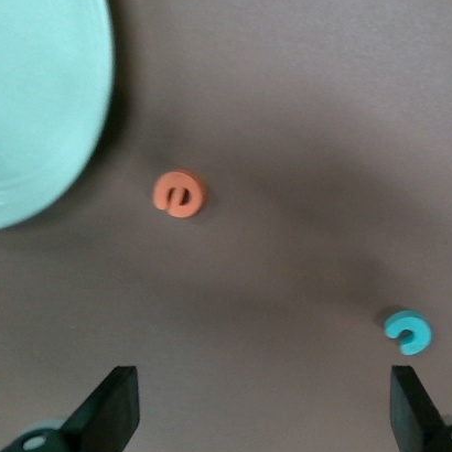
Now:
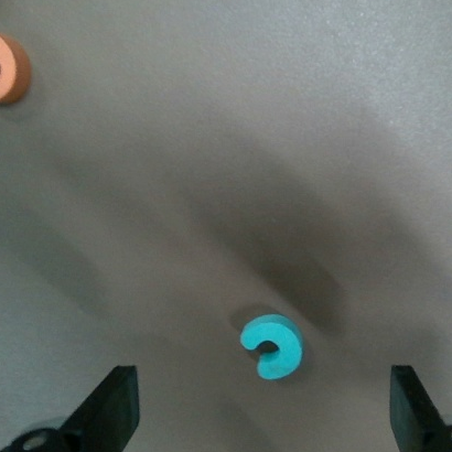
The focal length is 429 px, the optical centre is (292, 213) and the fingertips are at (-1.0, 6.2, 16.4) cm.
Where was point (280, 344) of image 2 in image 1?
[414, 330]
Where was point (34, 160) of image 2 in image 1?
[219, 246]
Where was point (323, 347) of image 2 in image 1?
[444, 326]
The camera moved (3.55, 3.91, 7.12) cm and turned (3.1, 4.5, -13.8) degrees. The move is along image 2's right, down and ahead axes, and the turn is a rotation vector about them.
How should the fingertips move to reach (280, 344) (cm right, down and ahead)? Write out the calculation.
Same point in image 1: (414, 330)
Lens distortion: small
Without the rotation = (414, 330) rotated by (-3.1, -4.5, 13.8) degrees = (346, 375)
Disparity in x = 346 - 280 = 66 px
Pixels from centre = 346 - 292 = 54 px
Depth = (focal length · move right - pixels from centre · move ahead) / disparity = (429 · 3.55 - 54 · 7.12) / 66 = (1522.95 - 384.48) / 66 = 1138.47 / 66 = 17.2 cm
Right of the camera = (x - centre x) · depth / focal length = (280 - 292) · 17.2 / 429 = -0.5 cm
Down from the camera = (y - centre y) · depth / focal length = (344 - 213) · 17.2 / 429 = 5.3 cm
Offset = (right, down, depth) - fingertips = (-0.5, 5.3, 17.2) - (-1.0, 6.2, 16.4) = (0.5, -0.9, 0.8) cm
Between the fingers? maybe
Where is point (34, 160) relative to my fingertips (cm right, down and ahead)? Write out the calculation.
Same point in image 1: (219, 246)
Lens distortion: small
Without the rotation = (219, 246) rotated by (-3.1, -4.5, 13.8) degrees = (175, 247)
Disparity in x = 175 - 34 = 141 px
Pixels from centre = 175 - 292 = -117 px
Depth = (focal length · move right - pixels from centre · move ahead) / disparity = (429 · 3.55 - (-117) · 7.12) / 141 = (1522.95 - (-833.04)) / 141 = 2355.99 / 141 = 16.7 cm
Right of the camera = (x - centre x) · depth / focal length = (34 - 292) · 16.7 / 429 = -10.0 cm
Down from the camera = (y - centre y) · depth / focal length = (160 - 213) · 16.7 / 429 = -2.1 cm
Offset = (right, down, depth) - fingertips = (-10.0, -2.1, 16.7) - (-1.0, 6.2, 16.4) = (-9.0, -8.3, 0.3) cm
Between the fingers? no
